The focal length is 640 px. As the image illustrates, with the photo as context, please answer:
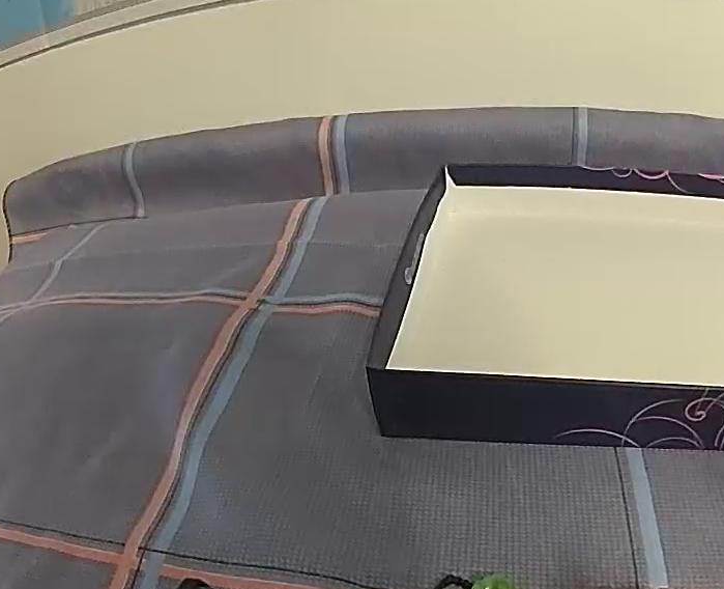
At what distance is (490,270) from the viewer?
0.311 m

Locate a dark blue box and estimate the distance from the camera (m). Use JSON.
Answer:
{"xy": [712, 429], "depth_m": 0.191}

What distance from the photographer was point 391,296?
0.254 m

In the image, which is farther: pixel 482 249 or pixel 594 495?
pixel 482 249

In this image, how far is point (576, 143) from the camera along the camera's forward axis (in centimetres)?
39.5

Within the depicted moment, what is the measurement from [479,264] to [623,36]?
201 millimetres

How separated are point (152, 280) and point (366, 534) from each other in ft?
0.712

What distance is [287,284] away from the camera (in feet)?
1.081

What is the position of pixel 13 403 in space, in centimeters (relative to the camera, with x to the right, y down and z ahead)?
(-17.5, 4.5, 28.0)

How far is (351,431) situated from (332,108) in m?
0.282

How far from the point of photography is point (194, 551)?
7.67 inches

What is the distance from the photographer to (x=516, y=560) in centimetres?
17.5

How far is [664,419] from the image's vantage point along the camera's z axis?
0.194 m

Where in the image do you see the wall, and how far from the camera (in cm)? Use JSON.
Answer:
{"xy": [472, 36], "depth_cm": 40.0}

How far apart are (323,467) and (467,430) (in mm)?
53

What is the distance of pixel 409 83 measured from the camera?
0.426 meters

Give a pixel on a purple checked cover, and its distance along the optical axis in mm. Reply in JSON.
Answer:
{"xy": [59, 459], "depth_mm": 243}

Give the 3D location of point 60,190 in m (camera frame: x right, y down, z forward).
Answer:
(-0.258, -0.096, 0.496)

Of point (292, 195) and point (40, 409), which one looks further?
point (292, 195)

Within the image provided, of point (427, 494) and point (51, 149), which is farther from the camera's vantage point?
point (51, 149)
